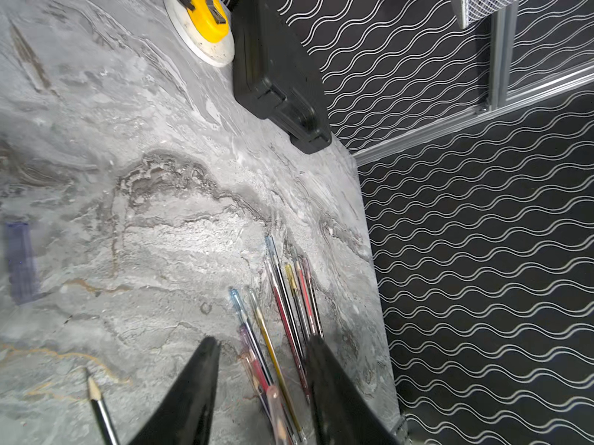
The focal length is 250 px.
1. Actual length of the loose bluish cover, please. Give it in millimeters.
49
